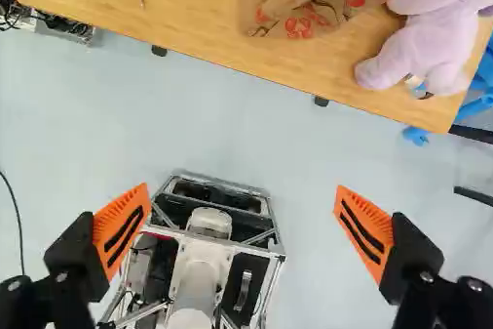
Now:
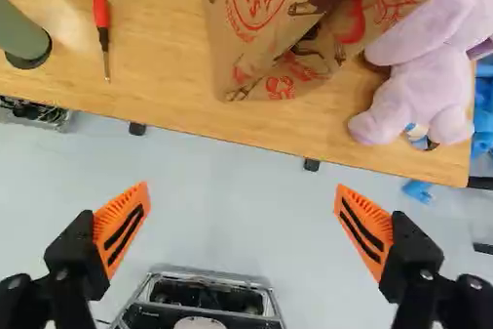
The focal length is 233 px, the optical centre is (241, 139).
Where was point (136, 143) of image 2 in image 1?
[158, 64]
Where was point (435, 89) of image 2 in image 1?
[437, 45]
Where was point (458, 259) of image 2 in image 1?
[435, 197]
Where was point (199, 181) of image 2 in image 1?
[215, 104]
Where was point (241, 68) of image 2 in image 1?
[264, 11]
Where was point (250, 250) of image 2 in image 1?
[255, 167]
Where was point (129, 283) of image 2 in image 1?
[154, 181]
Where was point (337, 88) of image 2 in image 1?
[353, 31]
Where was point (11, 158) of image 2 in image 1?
[46, 68]
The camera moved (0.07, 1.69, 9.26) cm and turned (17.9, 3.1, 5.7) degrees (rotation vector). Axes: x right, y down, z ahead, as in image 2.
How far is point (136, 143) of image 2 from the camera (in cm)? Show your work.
Same point in image 1: (158, 64)
Lens distortion: small
Corrected for the turn = (158, 64) rotated by (-17.9, -3.1, -5.7) degrees = (144, 147)
Disparity in x = 144 - 136 = 8 px, too small to triangulate
Depth by eye: about 114.5 cm
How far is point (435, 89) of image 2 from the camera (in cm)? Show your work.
Same point in image 1: (437, 45)
Lens distortion: small
Corrected for the turn = (437, 45) rotated by (-17.9, -3.1, -5.7) degrees = (397, 109)
Disparity in x = 397 - 435 = -38 px
Pixels from centre = 397 - 241 = 156 px
Depth = (focal length * move right - pixels from centre * move ahead) / disparity = (233 * 0.07 - 156 * 9.26) / (-38) = (16.31 - 1444.56) / (-38) = -1428.25 / (-38) = 37.6 cm
